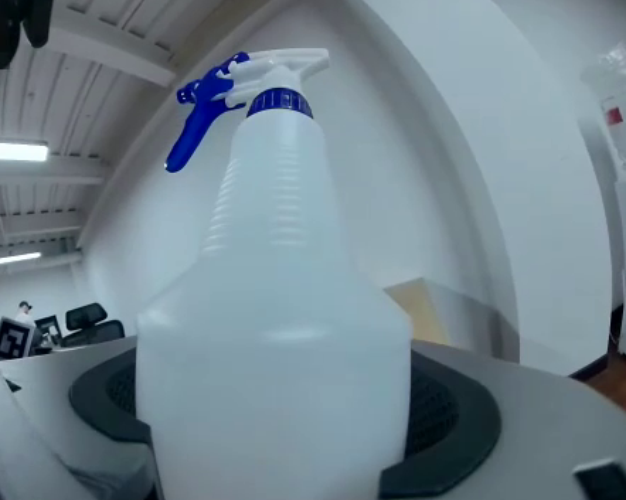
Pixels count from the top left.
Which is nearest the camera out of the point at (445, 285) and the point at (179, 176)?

The point at (445, 285)

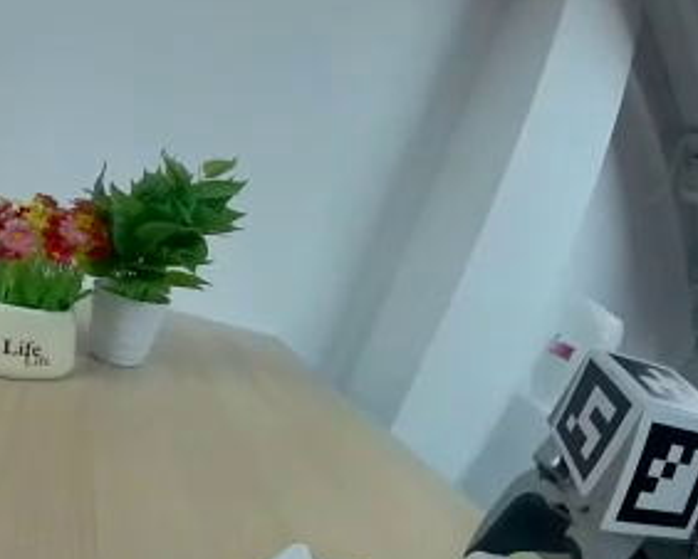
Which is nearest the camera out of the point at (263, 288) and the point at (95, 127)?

The point at (95, 127)

